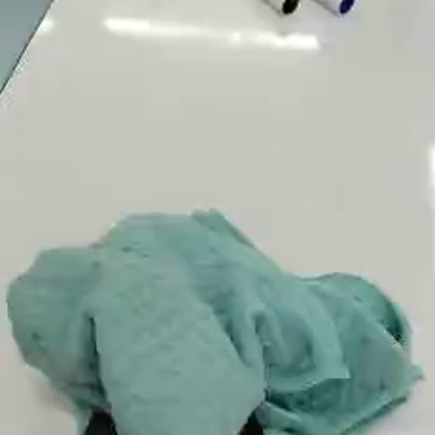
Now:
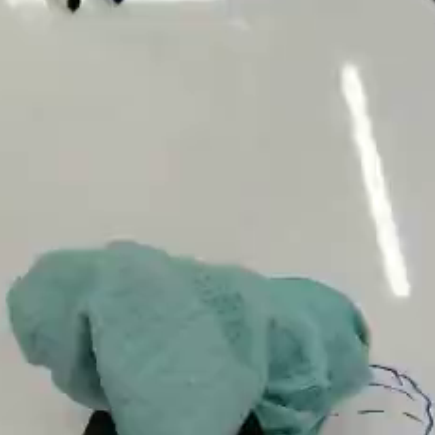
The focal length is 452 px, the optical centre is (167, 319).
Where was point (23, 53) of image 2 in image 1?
[225, 56]
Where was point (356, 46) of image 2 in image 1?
out of view
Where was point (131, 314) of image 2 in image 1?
moved
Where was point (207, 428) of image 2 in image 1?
moved
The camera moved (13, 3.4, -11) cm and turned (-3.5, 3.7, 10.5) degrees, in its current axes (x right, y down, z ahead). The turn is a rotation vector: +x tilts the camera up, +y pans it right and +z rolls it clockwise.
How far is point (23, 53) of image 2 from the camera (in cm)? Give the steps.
Match in image 1: (225, 56)
Lens distortion: small
Without the rotation = (225, 56) rotated by (3.5, -3.7, -10.5) degrees = (144, 15)
Disparity in x = 144 - 23 = 121 px
Pixels from centre = 144 - 167 = -23 px
Depth = (focal length × move right - pixels from centre × move ahead) / disparity = (452 × 13 - (-23) × (-11)) / 121 = (5876 - 253) / 121 = 5623 / 121 = 46.5 cm
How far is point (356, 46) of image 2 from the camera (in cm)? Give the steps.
Match in image 1: out of view, so can't triangulate
Estimated depth ≈ 44.5 cm
